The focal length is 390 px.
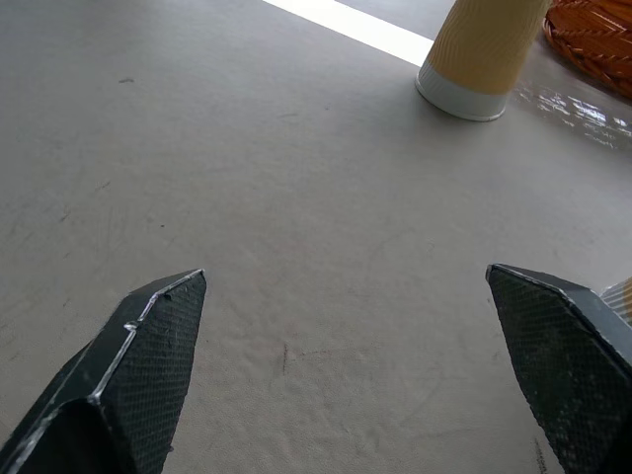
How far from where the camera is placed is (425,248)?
0.595 ft

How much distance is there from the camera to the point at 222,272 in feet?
0.523

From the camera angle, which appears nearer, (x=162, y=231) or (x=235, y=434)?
(x=235, y=434)

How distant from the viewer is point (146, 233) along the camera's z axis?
6.51 inches

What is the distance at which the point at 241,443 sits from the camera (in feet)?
0.392

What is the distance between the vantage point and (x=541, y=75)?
307 millimetres

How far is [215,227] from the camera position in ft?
0.569

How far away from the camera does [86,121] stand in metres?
0.193

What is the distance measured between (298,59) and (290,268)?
0.166 meters

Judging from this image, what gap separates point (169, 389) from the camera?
77mm

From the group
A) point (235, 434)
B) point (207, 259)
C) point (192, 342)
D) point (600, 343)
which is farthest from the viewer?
point (207, 259)

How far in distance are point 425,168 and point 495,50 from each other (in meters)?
0.081

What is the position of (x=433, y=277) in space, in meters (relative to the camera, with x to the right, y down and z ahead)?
(0.054, 0.018, 0.171)

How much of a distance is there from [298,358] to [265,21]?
0.258 meters

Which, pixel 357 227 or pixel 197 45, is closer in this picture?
pixel 357 227

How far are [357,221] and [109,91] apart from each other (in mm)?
153

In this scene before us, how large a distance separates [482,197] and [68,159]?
206 mm

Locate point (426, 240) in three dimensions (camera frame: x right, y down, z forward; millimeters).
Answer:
(54, 2, 184)

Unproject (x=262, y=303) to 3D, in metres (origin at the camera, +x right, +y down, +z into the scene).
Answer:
(-0.019, 0.026, 0.153)

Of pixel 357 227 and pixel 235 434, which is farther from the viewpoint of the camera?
pixel 357 227

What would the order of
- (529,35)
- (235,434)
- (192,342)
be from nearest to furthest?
(192,342) < (235,434) < (529,35)

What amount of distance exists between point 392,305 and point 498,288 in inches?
2.63

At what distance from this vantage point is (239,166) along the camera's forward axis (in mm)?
197
